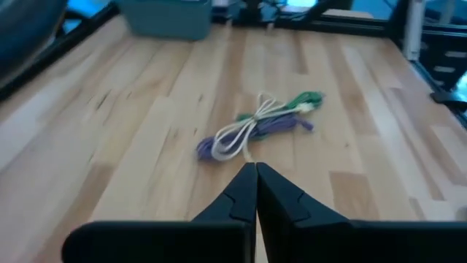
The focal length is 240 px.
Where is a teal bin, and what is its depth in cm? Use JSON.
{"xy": [161, 18], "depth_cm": 51.7}
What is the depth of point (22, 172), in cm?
28.5
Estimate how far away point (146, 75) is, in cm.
44.3
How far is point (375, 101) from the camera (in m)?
0.417
